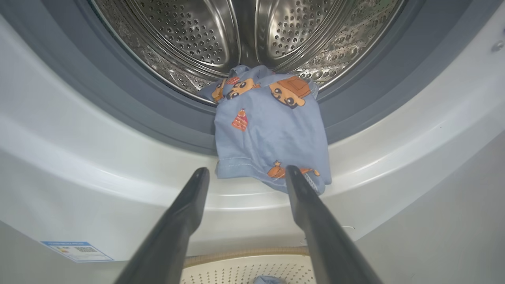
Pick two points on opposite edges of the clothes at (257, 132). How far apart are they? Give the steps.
True span ≈ 9.9 cm
Edges: (215, 140), (322, 122)
Apparent span = √((322 − 215)² + (140 − 122)²) = 109 px
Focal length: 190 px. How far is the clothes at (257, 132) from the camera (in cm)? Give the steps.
Distance = focal length × true span ÷ apparent span = 190 × 9.9 ÷ 109 = 17.3 cm
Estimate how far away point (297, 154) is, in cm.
17.2
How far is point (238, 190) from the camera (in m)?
0.23
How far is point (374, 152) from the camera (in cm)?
21.6
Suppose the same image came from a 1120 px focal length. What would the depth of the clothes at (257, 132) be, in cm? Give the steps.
Distance = focal length × true span ÷ apparent span = 1120 × 9.9 ÷ 109 = 101.7 cm
